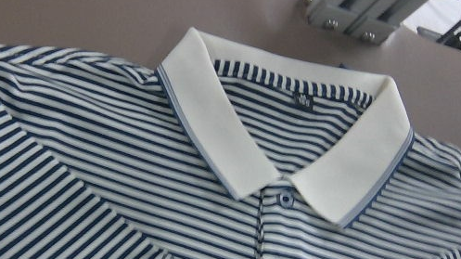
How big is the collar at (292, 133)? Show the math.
Real size ~ 16.4 cm
Opposite edges: (171, 103), (401, 160)
Apparent size = sqrt((401 - 171)**2 + (160 - 103)**2) = 237 px
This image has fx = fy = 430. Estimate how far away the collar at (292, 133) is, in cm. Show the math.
Depth = focal length * real size / apparent size = 430 * 16.4 / 237 = 29.8 cm
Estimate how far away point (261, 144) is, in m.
0.289
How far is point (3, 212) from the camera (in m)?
0.227
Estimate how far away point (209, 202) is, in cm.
26.4
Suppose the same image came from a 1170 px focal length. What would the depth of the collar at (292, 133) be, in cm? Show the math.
Depth = focal length * real size / apparent size = 1170 * 16.4 / 237 = 81.0 cm
